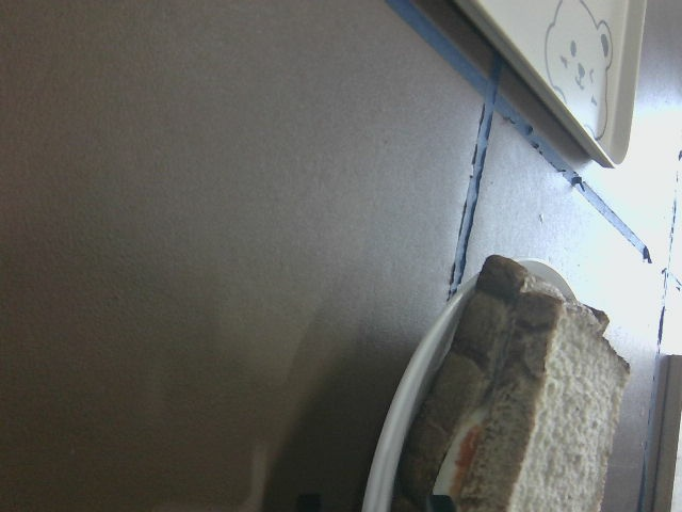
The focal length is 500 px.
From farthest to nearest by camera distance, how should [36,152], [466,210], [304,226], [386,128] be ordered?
[466,210], [386,128], [304,226], [36,152]

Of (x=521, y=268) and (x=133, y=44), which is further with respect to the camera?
(x=521, y=268)

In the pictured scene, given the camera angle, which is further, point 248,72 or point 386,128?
point 386,128

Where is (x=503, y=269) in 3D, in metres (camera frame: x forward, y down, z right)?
(0.186, 0.004, 0.061)

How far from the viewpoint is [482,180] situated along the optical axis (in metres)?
0.255

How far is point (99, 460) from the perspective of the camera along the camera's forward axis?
0.129m

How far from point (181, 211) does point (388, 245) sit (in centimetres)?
9.2

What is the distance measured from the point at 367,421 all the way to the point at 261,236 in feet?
0.298

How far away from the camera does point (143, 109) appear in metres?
0.134

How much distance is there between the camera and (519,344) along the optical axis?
0.176m

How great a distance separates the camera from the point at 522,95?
283 mm

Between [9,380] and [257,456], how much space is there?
7.9 centimetres

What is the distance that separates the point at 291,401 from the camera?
0.568 feet

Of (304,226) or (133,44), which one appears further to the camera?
(304,226)

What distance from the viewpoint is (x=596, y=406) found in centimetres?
20.3

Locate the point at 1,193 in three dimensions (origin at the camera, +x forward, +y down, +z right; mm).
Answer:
(112, -15, -77)

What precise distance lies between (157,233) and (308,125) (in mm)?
67

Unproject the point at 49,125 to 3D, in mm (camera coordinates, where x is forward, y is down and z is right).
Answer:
(118, -32, -70)

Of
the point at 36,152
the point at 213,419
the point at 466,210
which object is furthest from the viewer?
the point at 466,210

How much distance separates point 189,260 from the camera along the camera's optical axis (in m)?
0.144

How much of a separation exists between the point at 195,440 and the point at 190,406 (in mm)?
10

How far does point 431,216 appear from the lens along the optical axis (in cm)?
22.6

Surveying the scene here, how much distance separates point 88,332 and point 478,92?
8.24 inches
